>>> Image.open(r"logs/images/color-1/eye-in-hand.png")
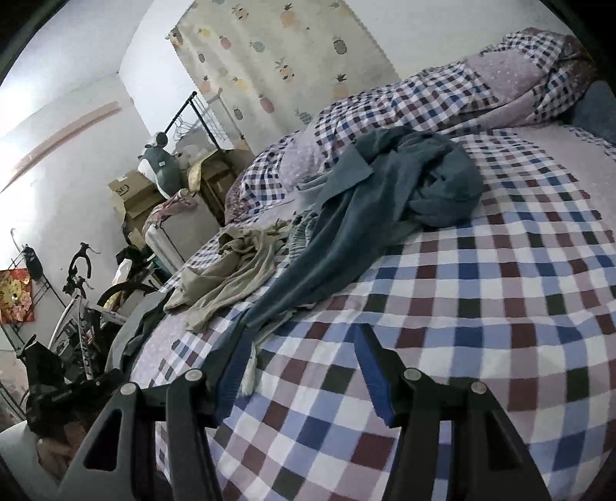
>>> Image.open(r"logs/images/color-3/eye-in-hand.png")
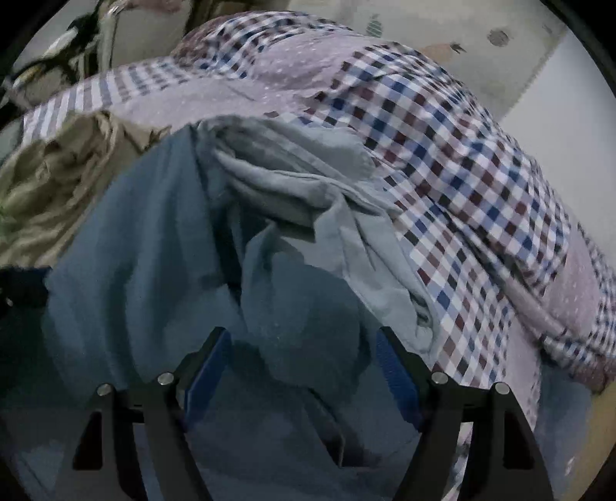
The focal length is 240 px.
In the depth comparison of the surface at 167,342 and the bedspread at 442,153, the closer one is the surface at 167,342.
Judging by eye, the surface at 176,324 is 4.4 inches from the camera.
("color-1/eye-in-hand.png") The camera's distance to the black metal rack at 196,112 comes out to 49.0 inches.
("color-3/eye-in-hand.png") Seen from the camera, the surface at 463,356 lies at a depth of 10.4 inches.
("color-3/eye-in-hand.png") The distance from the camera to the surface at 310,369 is 4.7 inches.
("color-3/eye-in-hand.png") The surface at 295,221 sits 7.4 inches from the camera.
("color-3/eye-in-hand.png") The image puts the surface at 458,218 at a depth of 15.1 inches.
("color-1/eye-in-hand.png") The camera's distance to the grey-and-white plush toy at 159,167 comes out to 53.9 inches.
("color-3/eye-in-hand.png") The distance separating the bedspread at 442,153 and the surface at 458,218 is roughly 5.1 inches.
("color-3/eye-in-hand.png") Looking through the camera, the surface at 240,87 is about 16.3 inches away.
